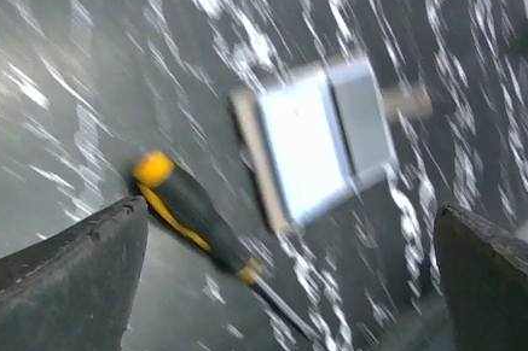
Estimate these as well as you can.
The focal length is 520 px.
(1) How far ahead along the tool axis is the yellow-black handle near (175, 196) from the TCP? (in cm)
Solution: 9.1 cm
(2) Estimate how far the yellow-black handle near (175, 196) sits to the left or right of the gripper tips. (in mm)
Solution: Left 68 mm
